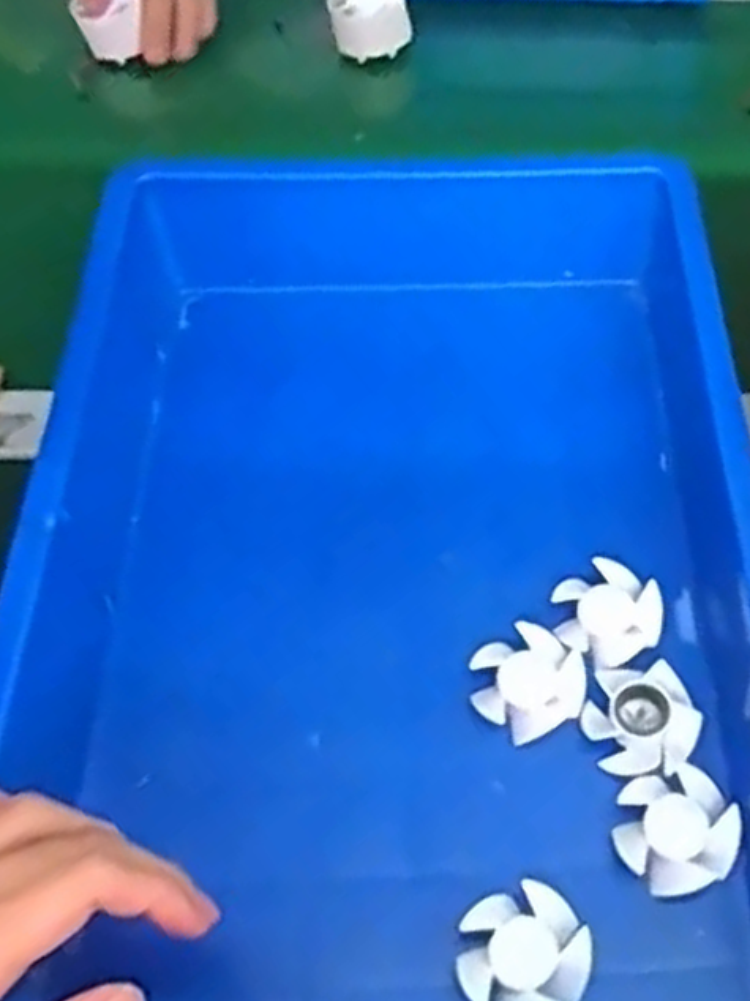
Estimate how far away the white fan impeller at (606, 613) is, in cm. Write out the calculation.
Endpoints: (593, 559), (653, 648)
Physical span ~ 4.7 cm
Span in the image = sqrt((653 - 593)**2 + (648 - 559)**2) = 107 px
Focal length ~ 1090 px
Distance from the camera = focal length * physical span / span in the image = 1090 * 4.7 / 107 = 47.9 cm
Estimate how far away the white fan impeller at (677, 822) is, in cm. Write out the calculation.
Endpoints: (681, 764), (680, 899)
Physical span ~ 5.1 cm
Span in the image = sqrt((681 - 680)**2 + (899 - 764)**2) = 135 px
Distance from the camera = focal length * physical span / span in the image = 1090 * 5.1 / 135 = 41.2 cm
